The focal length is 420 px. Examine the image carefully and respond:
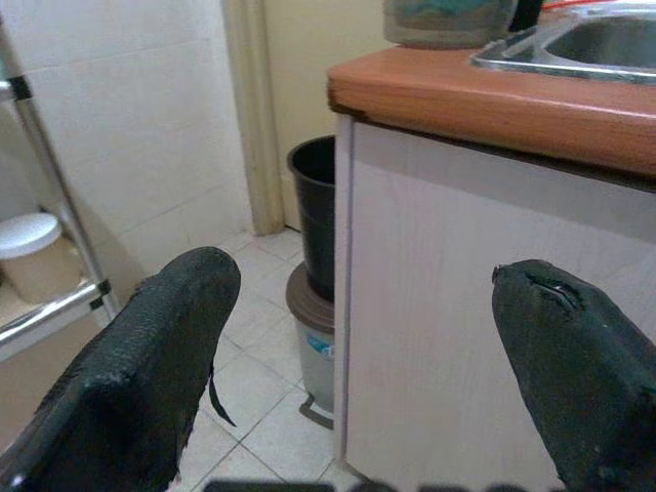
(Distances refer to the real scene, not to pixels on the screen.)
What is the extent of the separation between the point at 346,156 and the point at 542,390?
0.36 meters

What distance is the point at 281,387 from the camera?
0.99 metres

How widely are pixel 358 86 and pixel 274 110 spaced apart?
38.04 inches

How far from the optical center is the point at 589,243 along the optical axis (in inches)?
12.70

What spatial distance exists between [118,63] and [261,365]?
2.634ft

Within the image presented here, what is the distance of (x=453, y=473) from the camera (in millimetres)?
584

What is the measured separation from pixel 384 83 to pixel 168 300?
32.6 centimetres

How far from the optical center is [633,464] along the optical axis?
0.06m

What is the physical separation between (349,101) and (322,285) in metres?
0.46

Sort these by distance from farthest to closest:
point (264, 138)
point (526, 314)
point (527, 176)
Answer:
point (264, 138)
point (527, 176)
point (526, 314)

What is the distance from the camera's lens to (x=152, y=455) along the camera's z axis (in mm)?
66

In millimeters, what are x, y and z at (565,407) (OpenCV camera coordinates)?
(41, 29, 74)

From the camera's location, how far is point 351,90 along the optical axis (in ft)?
1.23

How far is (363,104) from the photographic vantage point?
14.70 inches

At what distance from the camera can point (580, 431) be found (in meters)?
0.07

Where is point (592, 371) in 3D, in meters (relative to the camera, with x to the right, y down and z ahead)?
(0.041, 0.020, 0.066)

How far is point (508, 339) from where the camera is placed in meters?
0.09

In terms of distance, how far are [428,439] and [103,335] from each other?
1.965 feet

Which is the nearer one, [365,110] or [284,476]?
[365,110]

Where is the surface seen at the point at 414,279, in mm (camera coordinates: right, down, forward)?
(89, 36, 455)

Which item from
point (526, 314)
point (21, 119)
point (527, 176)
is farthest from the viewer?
point (21, 119)

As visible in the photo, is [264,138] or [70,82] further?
[264,138]

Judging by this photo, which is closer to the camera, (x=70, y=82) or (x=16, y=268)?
(x=16, y=268)
